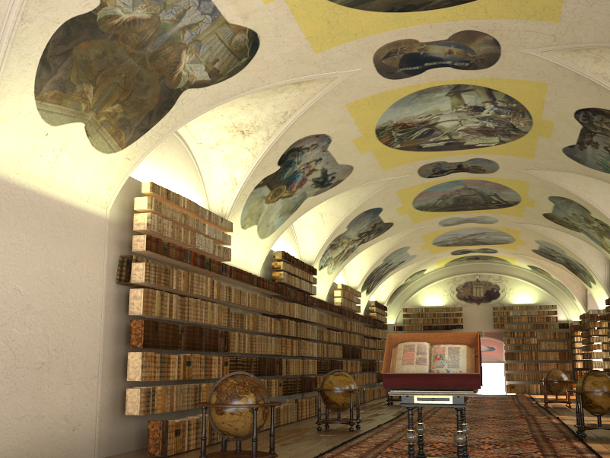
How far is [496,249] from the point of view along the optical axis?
34.7 metres

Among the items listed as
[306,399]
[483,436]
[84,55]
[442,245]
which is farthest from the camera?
[442,245]

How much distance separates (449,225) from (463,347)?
67.3 ft

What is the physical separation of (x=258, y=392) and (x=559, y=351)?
1233 inches

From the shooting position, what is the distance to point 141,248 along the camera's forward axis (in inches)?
469

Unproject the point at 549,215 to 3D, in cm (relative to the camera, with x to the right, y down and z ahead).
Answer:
(886, -48, 2446)

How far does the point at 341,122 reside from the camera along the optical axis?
15.8 metres

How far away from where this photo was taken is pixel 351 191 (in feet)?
70.3

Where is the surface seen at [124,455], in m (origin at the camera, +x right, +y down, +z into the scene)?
(-3.12, 3.91, 11.55)

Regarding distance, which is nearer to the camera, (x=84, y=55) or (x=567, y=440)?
(x=84, y=55)

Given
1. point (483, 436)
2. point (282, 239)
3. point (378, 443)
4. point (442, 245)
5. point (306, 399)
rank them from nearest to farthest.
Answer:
1. point (378, 443)
2. point (483, 436)
3. point (306, 399)
4. point (282, 239)
5. point (442, 245)

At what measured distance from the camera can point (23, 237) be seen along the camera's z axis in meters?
9.52

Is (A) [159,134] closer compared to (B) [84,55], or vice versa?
(B) [84,55]

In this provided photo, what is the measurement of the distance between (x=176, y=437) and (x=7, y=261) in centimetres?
430

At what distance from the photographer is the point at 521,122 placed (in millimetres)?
16325

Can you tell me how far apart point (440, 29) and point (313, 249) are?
12.1m

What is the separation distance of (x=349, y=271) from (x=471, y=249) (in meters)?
8.02

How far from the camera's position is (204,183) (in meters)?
16.0

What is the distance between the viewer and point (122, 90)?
417 inches

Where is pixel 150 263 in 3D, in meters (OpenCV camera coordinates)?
(-2.73, 0.61, 11.86)

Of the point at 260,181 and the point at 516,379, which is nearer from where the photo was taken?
the point at 260,181

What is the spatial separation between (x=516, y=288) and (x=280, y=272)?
22906 mm

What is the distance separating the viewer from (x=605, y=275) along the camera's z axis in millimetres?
28104
